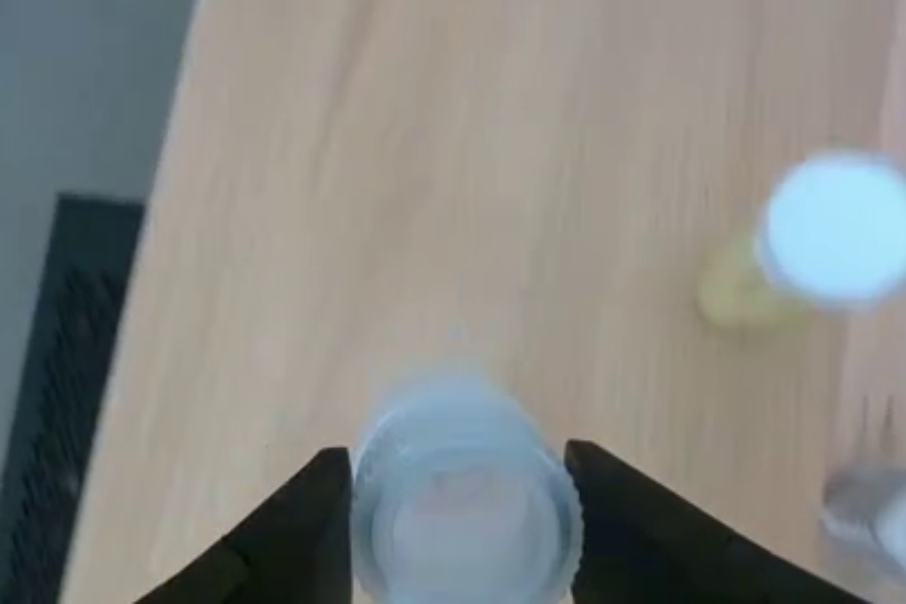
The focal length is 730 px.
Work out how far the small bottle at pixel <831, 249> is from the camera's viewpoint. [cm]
12.7 cm.
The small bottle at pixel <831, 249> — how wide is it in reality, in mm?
24 mm.
